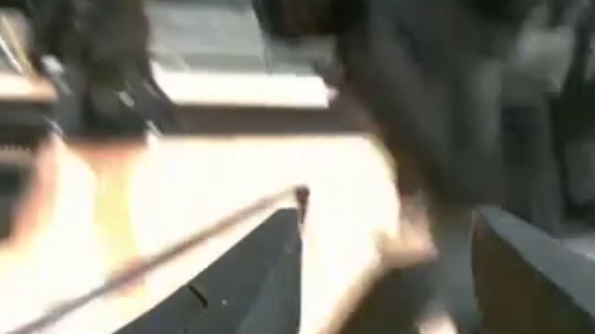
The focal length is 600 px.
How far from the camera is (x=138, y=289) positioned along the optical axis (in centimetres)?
54.1

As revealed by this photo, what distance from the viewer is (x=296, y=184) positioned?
725 mm

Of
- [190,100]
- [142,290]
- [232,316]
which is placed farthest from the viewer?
[190,100]

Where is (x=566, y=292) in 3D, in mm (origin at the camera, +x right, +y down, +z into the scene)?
(32, 15, 71)

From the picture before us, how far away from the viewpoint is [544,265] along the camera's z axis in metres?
0.079

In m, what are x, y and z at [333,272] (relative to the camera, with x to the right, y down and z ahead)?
(0.037, 0.104, 0.597)

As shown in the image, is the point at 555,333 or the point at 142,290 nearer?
the point at 555,333

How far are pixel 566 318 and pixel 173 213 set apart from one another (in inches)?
23.43

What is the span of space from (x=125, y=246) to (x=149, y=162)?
156 mm

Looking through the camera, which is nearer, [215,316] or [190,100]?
[215,316]

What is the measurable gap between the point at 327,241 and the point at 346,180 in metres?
0.131

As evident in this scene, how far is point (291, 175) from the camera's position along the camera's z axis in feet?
2.424

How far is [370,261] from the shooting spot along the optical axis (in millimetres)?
619

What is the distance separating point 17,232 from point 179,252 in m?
0.150

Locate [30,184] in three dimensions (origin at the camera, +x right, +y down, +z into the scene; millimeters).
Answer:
(-279, 17, 646)

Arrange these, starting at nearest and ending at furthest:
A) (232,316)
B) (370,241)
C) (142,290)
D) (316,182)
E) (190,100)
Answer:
(232,316) → (142,290) → (370,241) → (316,182) → (190,100)

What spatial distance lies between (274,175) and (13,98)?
13.80 inches

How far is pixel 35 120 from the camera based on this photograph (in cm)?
72.5

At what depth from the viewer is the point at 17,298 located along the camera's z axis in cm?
51.6

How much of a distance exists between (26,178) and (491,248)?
63.2 cm

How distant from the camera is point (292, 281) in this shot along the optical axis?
90 mm

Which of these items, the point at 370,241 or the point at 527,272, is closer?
the point at 527,272

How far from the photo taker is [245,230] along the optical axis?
634 mm
